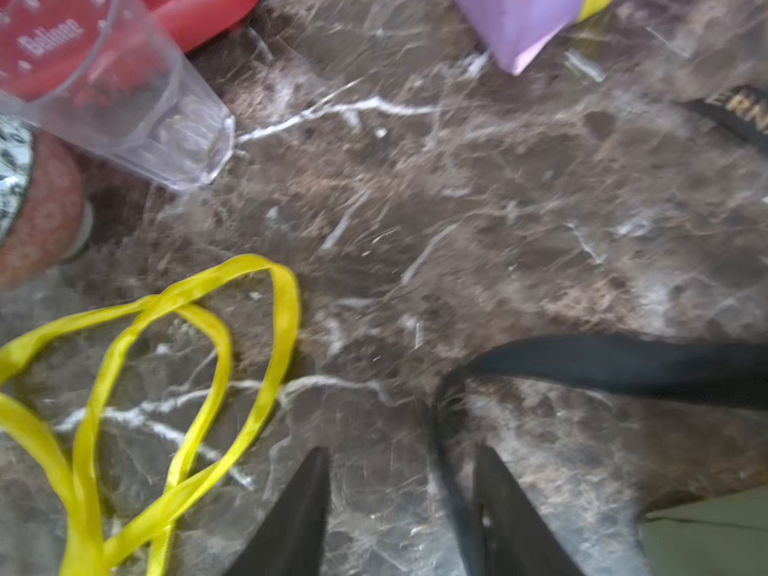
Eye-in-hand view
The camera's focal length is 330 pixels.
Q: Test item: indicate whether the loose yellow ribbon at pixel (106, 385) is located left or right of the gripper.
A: Left.
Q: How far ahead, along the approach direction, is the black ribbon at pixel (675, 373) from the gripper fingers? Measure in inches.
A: Around 1.9 in.
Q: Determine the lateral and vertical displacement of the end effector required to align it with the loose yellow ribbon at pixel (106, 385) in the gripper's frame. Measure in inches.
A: Left by 7.2 in and down by 2.5 in.
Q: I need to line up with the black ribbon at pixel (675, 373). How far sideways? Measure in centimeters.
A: Right by 11.9 cm.
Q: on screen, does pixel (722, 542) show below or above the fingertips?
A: Below.
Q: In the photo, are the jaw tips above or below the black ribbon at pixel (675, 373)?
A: Below.
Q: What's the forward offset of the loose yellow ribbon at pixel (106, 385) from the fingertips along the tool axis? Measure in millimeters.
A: Around 95 mm.
